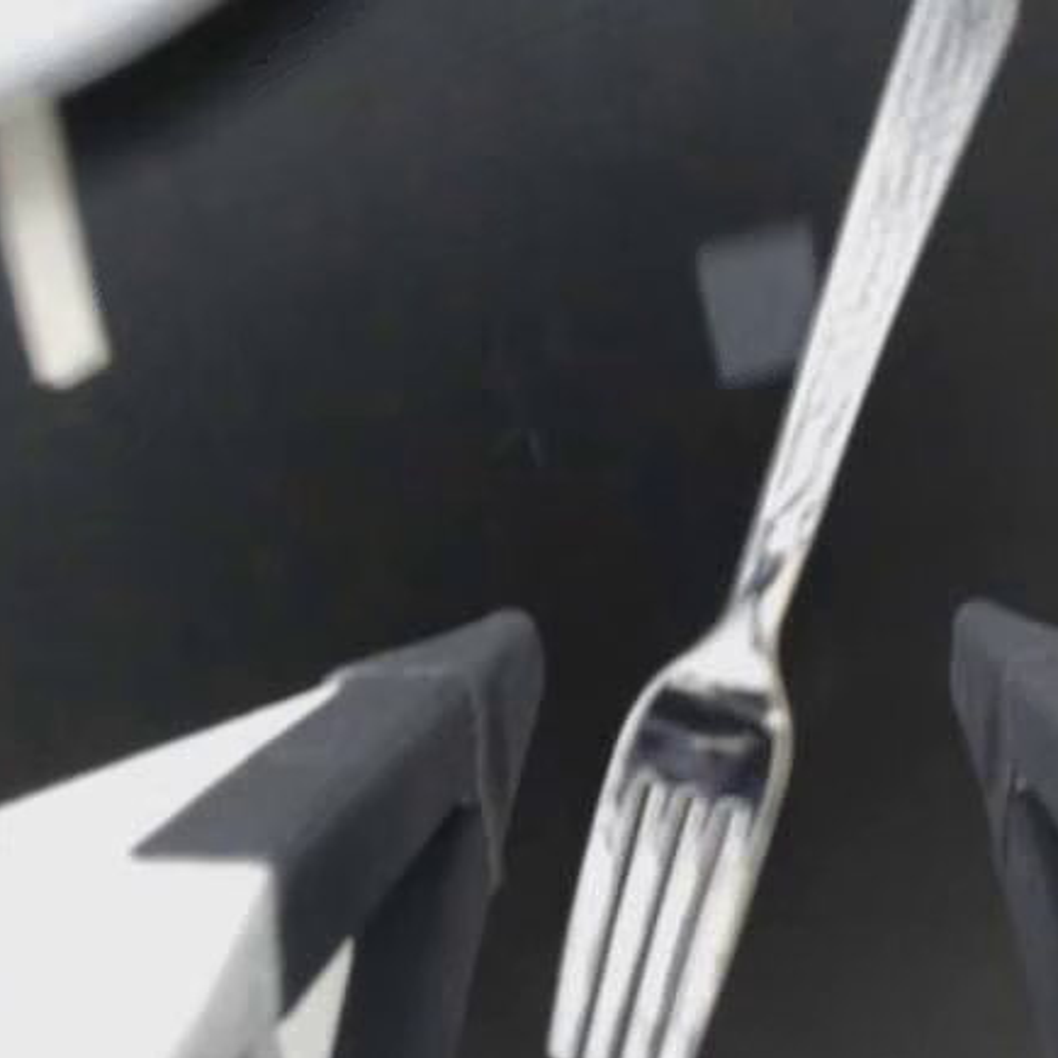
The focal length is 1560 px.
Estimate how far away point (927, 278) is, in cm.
25.0
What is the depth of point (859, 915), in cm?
25.3
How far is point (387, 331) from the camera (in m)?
0.242
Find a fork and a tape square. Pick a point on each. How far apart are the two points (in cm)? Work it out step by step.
Fork: pixel (740, 704), depth ≈ 24.9 cm
Tape square: pixel (757, 302), depth ≈ 24.7 cm
Difference in the image plane ≈ 6.4 cm
Depth difference = 24.9 - 24.7 = 0.2 cm
Distance = √(difference in the image plane² + depth difference²) = √(6.4² + 0.2²) = 6.4 cm
